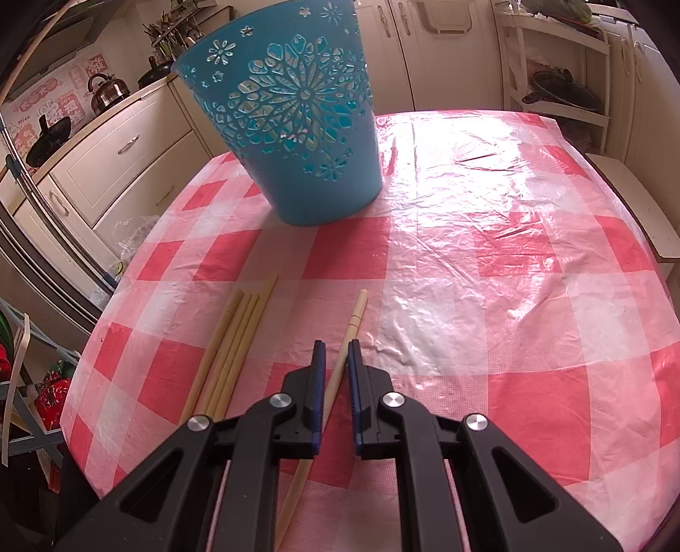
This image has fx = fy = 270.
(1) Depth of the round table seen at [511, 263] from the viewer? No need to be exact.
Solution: Depth: 13 cm.
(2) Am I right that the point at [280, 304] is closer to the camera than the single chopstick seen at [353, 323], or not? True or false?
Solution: false
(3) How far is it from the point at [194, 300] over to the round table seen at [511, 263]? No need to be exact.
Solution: I'd say 22 cm.
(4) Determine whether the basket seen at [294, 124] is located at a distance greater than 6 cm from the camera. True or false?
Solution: true
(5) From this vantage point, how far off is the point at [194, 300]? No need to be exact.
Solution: Approximately 19 cm.
